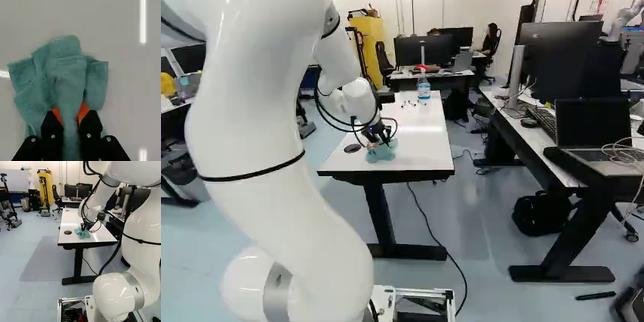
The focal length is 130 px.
| the spot at [110, 100] depth (from camera) | 22.5 centimetres |
| estimated depth of the spot at [130, 150] | 20.9 centimetres |
| farther object (the spot at [65, 113] | the spot at [148, 29]) | The spot at [148, 29] |
